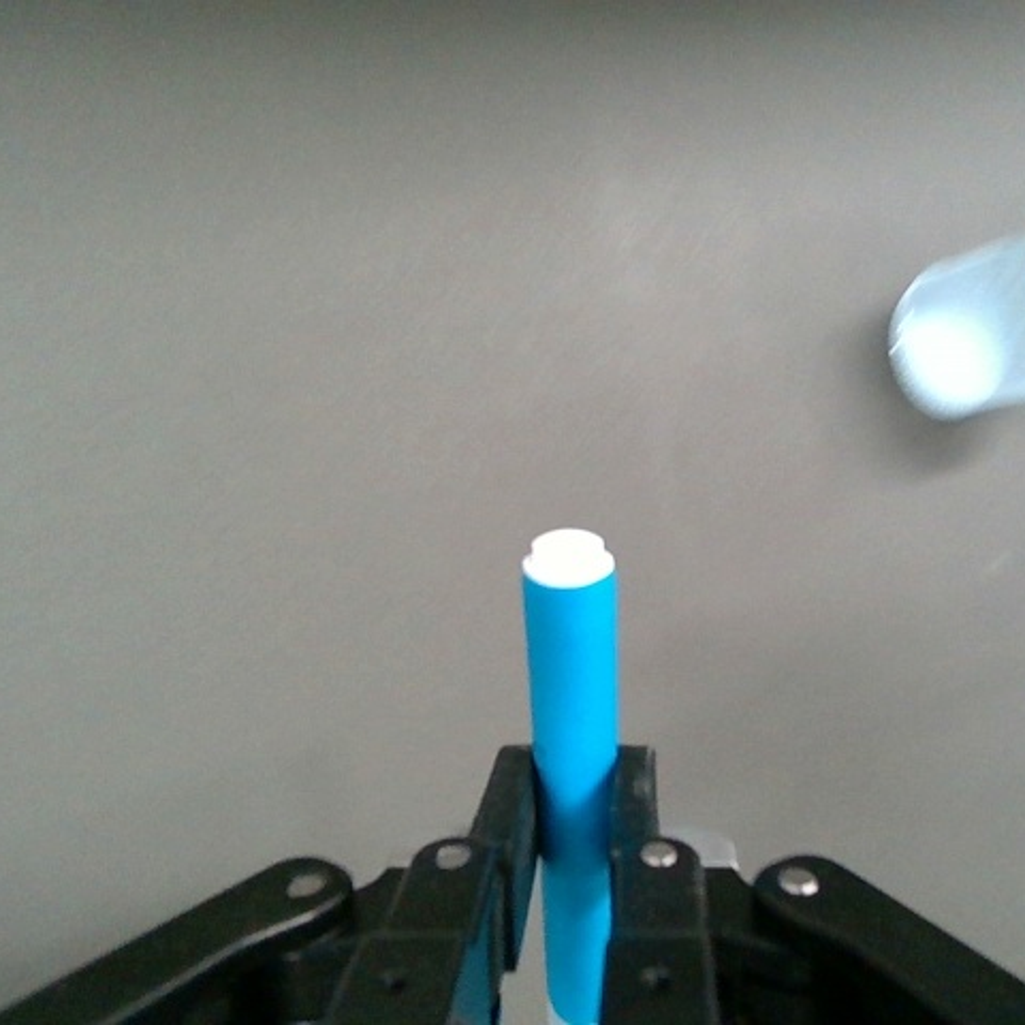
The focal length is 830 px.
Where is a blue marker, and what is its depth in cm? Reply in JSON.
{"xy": [569, 665], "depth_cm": 13.3}
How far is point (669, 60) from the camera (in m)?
0.404
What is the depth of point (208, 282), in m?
0.327
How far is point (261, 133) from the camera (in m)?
0.336
